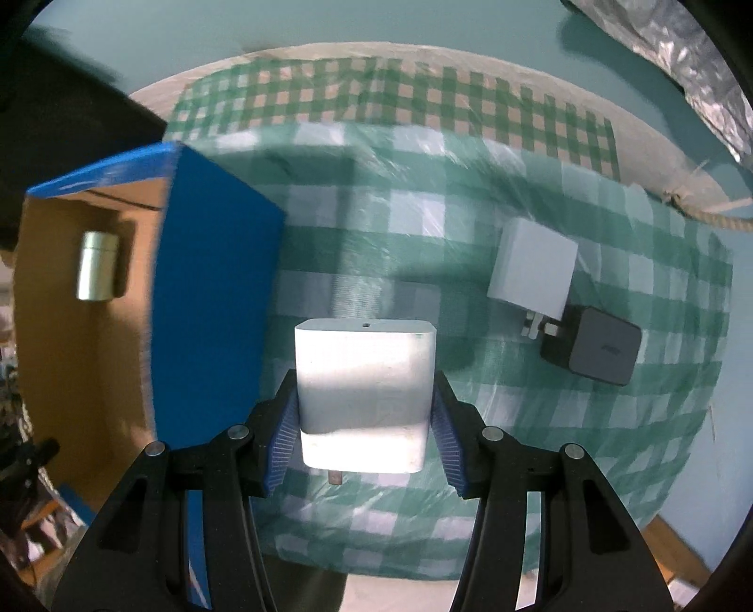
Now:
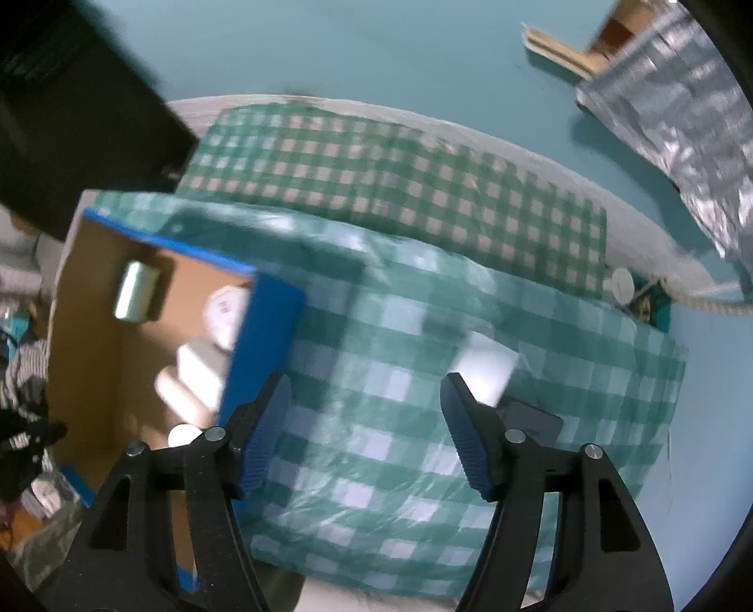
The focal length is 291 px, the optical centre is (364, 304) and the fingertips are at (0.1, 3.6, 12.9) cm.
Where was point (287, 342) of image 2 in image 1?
[271, 276]
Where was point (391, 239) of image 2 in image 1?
[383, 126]
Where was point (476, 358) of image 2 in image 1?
[525, 255]
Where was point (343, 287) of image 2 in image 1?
[332, 193]
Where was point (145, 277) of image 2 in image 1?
[104, 246]
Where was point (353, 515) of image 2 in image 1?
[392, 496]
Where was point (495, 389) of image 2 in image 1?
[557, 296]
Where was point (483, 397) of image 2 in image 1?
[544, 308]
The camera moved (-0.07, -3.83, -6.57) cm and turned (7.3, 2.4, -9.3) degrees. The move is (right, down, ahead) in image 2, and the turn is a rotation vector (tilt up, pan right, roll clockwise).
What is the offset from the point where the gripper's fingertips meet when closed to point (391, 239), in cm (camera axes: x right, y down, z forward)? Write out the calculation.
In image 1: (383, 126)
Lens distortion: too large to triangulate
Estimated depth ≈ 25.4 cm
Right of the camera = (x − centre x) × depth / focal length = (391 − 364) × 25.4 / 291 = 2.4 cm
Down from the camera = (y − centre y) × depth / focal length = (239 − 304) × 25.4 / 291 = -5.7 cm
Offset = (right, down, depth) − fingertips = (2.4, -5.7, 25.4) − (0.1, 3.6, 12.9) = (2.3, -9.3, 12.5) cm
Between the fingers? no
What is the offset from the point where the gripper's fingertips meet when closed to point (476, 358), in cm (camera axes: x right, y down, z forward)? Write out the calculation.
In image 1: (525, 255)
Lens distortion: too large to triangulate
Estimated depth ≈ 21.5 cm
Right of the camera ≈ 8.8 cm
Down from the camera ≈ 4.3 cm
Offset = (right, down, depth) − fingertips = (8.8, 4.3, 21.5) − (0.1, 3.6, 12.9) = (8.7, 0.7, 8.6) cm
Between the fingers? no
